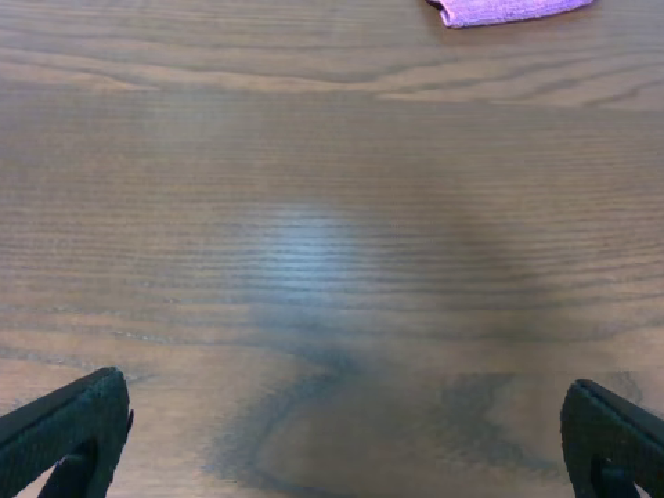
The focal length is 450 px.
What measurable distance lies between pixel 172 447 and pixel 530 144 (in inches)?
10.07

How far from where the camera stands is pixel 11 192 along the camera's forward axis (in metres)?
0.24

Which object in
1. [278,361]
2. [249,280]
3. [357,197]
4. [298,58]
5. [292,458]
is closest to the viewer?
[292,458]

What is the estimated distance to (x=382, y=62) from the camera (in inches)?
12.21

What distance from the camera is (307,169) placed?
0.26 metres

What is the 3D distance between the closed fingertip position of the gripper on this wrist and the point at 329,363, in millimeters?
105

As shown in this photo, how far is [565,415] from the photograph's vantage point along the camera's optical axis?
0.10 metres

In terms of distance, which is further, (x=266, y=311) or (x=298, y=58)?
(x=298, y=58)

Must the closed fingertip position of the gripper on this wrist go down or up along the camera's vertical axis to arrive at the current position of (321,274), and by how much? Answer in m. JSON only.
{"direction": "up", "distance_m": 0.022}

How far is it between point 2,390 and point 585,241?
286mm

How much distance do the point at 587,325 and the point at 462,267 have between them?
0.07 metres

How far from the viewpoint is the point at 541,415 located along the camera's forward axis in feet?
0.62

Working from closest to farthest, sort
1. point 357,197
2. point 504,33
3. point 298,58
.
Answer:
point 357,197
point 298,58
point 504,33

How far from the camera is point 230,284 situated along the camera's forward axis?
216 millimetres

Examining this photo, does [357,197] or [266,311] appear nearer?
[266,311]

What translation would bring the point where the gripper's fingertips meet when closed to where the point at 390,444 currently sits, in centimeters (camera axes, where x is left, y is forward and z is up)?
(-2.2, 8.7, -4.5)

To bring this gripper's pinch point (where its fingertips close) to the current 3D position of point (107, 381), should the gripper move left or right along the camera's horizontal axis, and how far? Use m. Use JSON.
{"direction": "left", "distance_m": 0.047}

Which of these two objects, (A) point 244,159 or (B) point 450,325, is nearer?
(B) point 450,325

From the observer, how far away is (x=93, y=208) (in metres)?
0.24

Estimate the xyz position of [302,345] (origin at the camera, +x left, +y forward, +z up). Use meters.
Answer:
(0.013, 0.202, -0.043)

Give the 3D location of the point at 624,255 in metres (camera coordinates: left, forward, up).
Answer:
(-0.157, 0.236, -0.003)

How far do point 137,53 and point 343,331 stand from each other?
0.24 meters

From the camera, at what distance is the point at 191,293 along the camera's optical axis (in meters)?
0.21

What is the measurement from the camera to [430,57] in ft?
1.04

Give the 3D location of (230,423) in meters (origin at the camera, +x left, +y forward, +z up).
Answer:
(0.041, 0.184, -0.071)

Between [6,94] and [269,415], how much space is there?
10.01 inches

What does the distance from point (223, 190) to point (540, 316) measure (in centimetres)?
17.5
